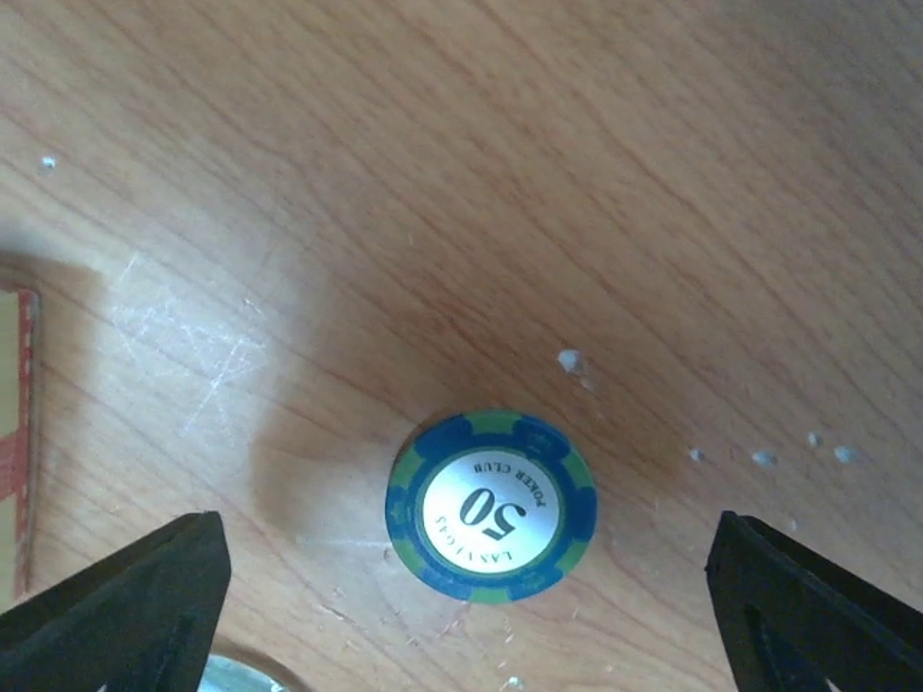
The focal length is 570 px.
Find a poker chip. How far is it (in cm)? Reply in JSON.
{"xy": [492, 493], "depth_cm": 10.6}
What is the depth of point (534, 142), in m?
0.092
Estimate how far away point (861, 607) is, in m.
0.062
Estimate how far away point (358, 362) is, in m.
0.102
